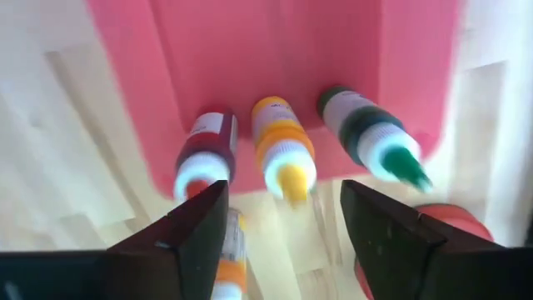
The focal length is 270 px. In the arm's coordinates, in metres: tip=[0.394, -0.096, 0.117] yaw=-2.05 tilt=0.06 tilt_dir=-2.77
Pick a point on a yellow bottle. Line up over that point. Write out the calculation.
Yellow bottle: at (284, 146)
Where the gripper would land: (283, 163)
Error right in the image ≈ 0.001 m
Error up in the image ≈ 0.006 m
Image right, in the arm's axes = (cos(yaw), sin(yaw)) = (cos(-2.05), sin(-2.05)) = (-0.461, -0.887)
Image up, in the arm's axes = (-sin(yaw), cos(yaw)) = (0.887, -0.461)
Move = error right · image right + error up · image up = 0.001 · (-0.461, -0.887) + 0.006 · (0.887, -0.461) = (0.005, -0.004) m
Goal = tip + move = (0.394, -0.096) + (0.005, -0.004) = (0.399, -0.100) m
Distance to move = √(0.005² + (-0.004)²) = 0.006 m
Lined up before moving (within 0.02 m)? 0.006 < 0.02, so yes
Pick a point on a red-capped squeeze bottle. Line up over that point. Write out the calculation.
Red-capped squeeze bottle: at (206, 157)
Where the gripper would land: (283, 163)
Error right in the image ≈ -0.040 m
Error up in the image ≈ 0.001 m
Image right, in the arm's axes = (cos(yaw), sin(yaw)) = (cos(-2.05), sin(-2.05)) = (-0.461, -0.887)
Image up, in the arm's axes = (-sin(yaw), cos(yaw)) = (0.887, -0.461)
Move = error right · image right + error up · image up = -0.040 · (-0.461, -0.887) + 0.001 · (0.887, -0.461) = (0.019, 0.035) m
Goal = tip + move = (0.394, -0.096) + (0.019, 0.035) = (0.413, -0.061) m
Distance to move = √(0.019² + 0.035²) = 0.040 m
Lined up before moving (within 0.02 m)? 0.040 ≥ 0.02, so no
